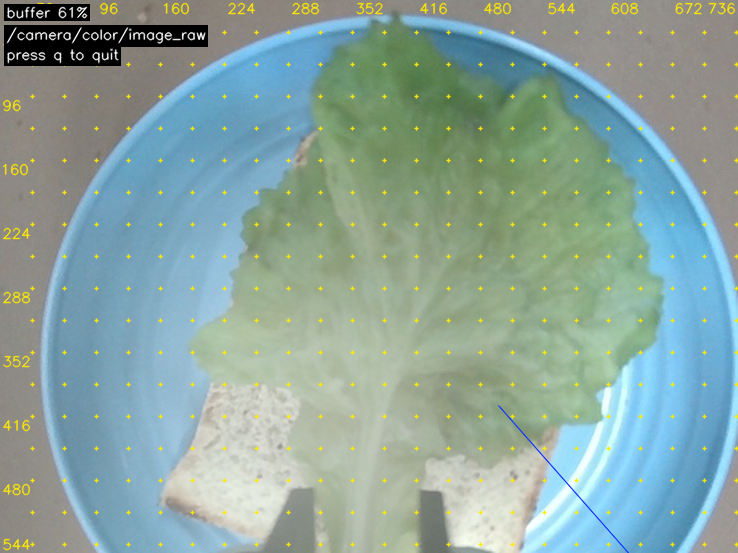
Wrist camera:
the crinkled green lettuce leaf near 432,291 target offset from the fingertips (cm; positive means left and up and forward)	-1.7, 7.0, -2.4
